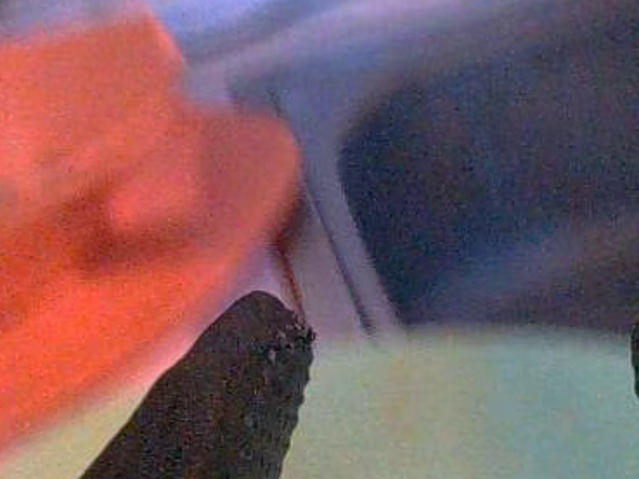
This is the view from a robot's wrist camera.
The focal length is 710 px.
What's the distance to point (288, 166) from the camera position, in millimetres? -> approximately 287 mm
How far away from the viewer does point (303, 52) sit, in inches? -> approximately 16.7 in
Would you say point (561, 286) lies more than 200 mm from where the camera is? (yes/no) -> yes
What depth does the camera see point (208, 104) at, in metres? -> approximately 0.394 m
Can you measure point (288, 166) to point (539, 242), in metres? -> approximately 0.244 m
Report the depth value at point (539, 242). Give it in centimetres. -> approximately 46.7 cm
